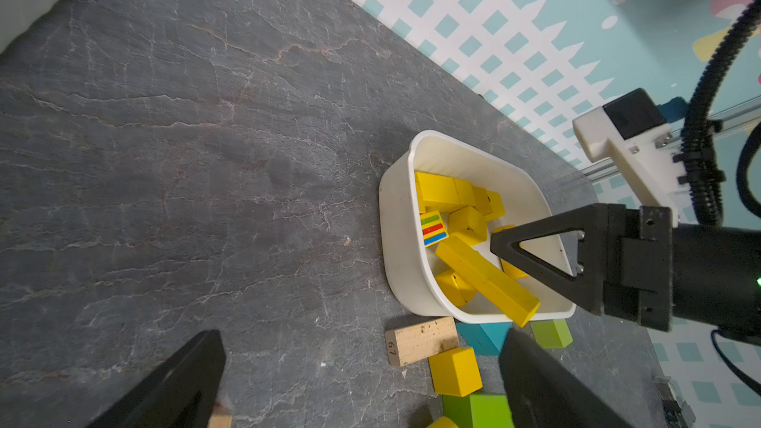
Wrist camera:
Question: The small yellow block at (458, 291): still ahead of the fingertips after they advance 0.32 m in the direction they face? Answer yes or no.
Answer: No.

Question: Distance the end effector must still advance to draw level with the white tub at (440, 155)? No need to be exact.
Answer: Roughly 23 cm.

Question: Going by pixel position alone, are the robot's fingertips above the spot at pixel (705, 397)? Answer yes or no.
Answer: Yes.

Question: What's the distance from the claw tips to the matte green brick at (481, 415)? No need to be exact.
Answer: Roughly 21 cm.

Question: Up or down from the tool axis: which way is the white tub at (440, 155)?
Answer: Down.

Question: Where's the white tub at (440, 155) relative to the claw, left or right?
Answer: Right.

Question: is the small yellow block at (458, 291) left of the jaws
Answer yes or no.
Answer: No.

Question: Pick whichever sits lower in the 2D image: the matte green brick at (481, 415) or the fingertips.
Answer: The matte green brick at (481, 415).

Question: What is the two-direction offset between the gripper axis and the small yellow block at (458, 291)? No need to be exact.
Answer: 9 cm right; 12 cm down.

